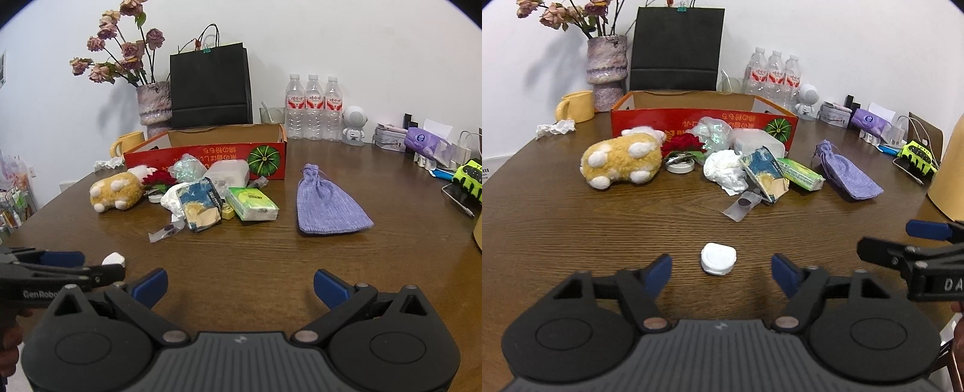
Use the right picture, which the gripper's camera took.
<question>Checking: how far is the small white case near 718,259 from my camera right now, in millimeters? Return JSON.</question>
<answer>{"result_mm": 172}</answer>
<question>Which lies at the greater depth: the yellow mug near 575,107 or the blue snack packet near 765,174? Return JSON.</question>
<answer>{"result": "yellow mug"}</answer>
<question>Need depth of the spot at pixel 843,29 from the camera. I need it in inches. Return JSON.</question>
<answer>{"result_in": 23.2}</answer>
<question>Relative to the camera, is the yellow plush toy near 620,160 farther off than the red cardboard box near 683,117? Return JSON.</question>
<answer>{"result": false}</answer>
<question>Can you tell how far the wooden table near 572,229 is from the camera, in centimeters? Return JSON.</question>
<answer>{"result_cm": 19.2}</answer>
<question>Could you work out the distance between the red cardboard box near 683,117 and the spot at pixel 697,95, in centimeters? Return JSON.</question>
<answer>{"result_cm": 23.0}</answer>
